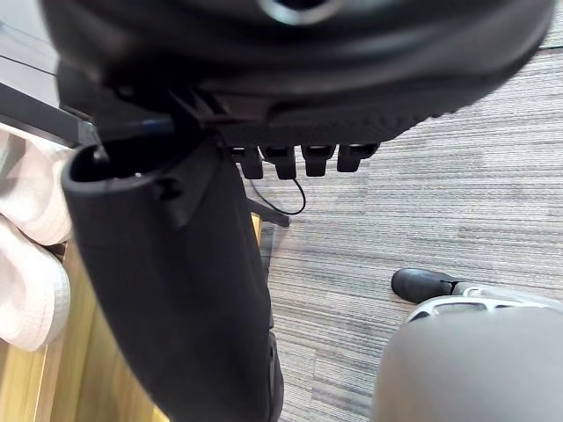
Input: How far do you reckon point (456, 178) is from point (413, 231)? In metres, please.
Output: 0.133
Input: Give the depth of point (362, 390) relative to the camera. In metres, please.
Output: 0.528
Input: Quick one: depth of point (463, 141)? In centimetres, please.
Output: 53.6
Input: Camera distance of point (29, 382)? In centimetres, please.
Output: 24.3
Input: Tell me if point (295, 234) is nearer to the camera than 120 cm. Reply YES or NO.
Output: YES
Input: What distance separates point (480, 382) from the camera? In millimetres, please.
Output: 120
